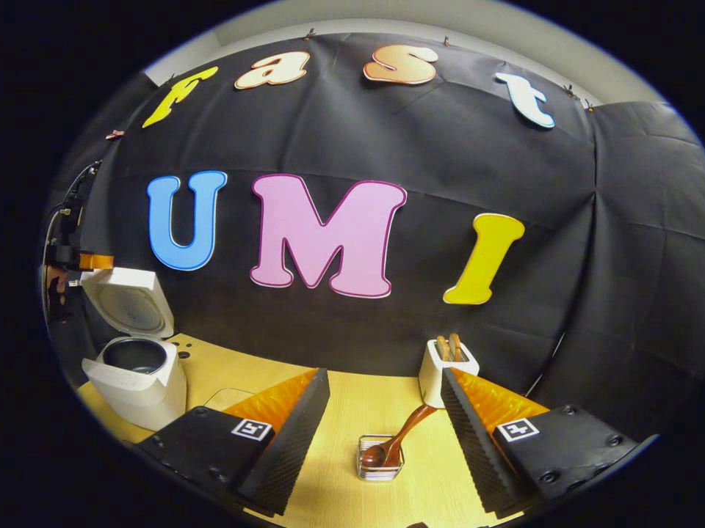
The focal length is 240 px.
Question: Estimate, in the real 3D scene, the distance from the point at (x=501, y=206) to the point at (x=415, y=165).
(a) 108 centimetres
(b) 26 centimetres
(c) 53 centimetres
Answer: (b) 26 centimetres

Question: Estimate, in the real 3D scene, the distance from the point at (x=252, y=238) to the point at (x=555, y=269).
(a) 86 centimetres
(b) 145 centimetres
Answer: (a) 86 centimetres

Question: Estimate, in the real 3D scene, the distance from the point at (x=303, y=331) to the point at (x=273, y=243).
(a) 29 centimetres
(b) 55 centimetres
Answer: (a) 29 centimetres

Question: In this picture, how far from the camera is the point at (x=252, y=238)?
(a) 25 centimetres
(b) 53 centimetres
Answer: (b) 53 centimetres

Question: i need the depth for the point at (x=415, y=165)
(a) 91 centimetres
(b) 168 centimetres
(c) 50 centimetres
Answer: (c) 50 centimetres

